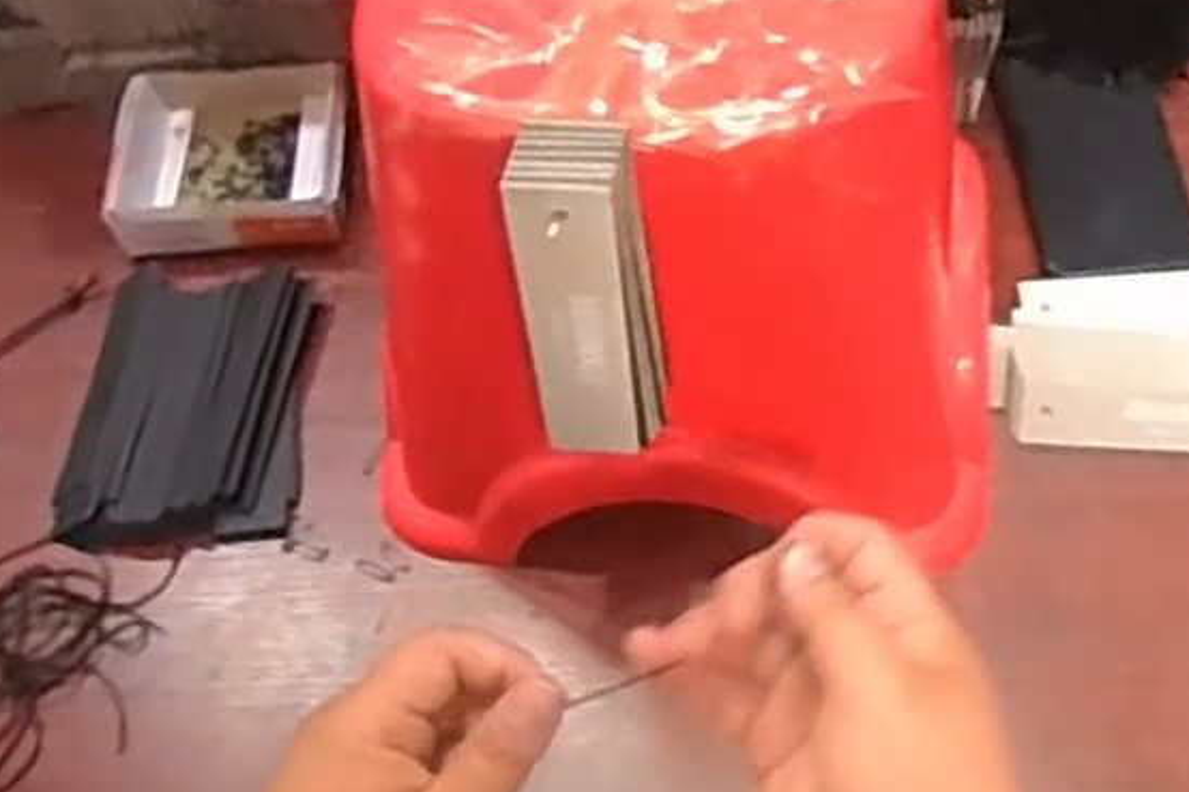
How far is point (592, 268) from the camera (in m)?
0.45
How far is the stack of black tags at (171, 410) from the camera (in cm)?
65.5
